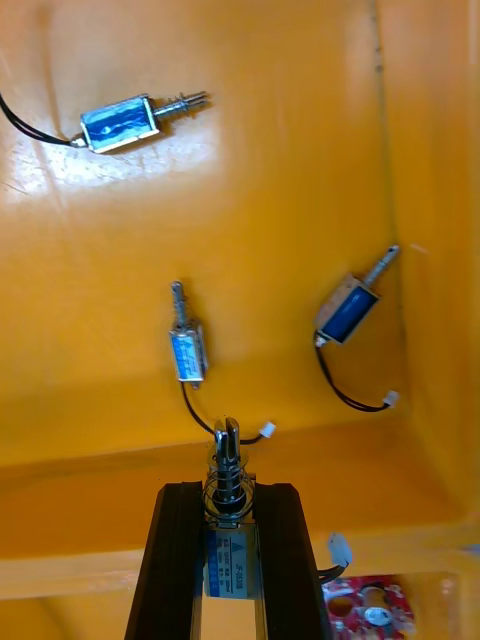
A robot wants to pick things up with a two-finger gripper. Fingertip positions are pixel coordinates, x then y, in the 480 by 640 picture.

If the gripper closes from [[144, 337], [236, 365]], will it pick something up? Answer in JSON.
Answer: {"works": true}

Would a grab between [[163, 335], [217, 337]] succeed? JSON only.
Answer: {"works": true}

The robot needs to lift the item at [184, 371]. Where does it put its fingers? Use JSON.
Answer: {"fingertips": [[154, 327], [224, 326]]}

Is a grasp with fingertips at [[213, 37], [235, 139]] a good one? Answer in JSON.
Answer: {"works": false, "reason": "misses"}

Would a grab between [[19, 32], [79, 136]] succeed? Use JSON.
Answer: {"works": false, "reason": "finger_hits_object"}

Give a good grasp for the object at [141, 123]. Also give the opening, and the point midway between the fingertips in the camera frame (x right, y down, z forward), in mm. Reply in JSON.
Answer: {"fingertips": [[129, 69], [161, 163]], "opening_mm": 39, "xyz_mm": [-36, -83, 169]}

